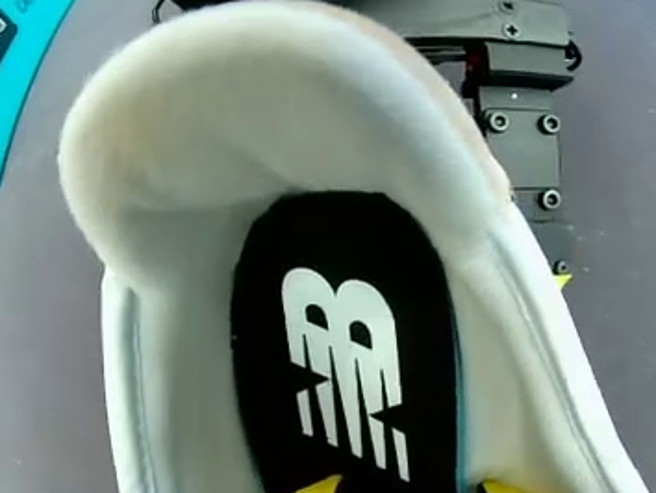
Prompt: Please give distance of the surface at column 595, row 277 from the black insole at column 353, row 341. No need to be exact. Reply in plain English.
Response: It comes to 10 centimeters.

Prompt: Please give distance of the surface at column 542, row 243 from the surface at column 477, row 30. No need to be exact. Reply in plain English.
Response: It comes to 5 centimeters.

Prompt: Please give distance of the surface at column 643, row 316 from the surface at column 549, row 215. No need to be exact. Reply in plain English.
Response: It comes to 8 centimeters.

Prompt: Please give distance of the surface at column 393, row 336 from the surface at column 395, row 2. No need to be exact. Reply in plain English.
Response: It comes to 8 centimeters.

